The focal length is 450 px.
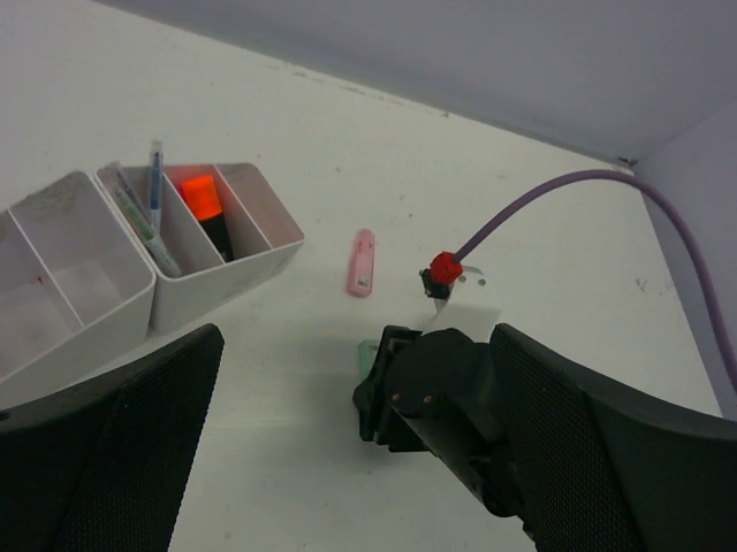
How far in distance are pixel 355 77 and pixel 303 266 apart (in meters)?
0.33

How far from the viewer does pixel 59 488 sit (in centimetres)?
8.0

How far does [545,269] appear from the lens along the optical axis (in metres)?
0.65

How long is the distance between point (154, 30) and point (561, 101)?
618mm

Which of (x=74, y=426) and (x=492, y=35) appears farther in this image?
(x=492, y=35)

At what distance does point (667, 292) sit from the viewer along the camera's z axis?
2.517 ft

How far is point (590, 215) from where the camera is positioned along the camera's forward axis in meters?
0.76

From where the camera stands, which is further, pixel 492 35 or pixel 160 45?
pixel 492 35

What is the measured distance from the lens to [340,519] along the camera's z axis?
40.0 centimetres

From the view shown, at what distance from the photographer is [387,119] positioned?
2.084 ft

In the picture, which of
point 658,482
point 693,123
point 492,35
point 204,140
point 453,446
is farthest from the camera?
point 693,123

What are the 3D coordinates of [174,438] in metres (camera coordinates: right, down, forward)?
(-0.054, 0.043, 0.120)

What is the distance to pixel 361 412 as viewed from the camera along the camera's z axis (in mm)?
422

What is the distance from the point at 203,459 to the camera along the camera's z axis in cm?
37.3

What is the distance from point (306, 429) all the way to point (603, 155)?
0.79m

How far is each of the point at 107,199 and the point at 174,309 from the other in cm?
9.8

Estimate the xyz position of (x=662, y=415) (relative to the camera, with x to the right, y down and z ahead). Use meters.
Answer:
(0.051, 0.024, 0.078)

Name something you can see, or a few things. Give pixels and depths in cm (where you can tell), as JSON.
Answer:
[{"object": "orange marker", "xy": [203, 198], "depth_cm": 36.6}, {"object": "purple cable", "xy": [549, 188]}]
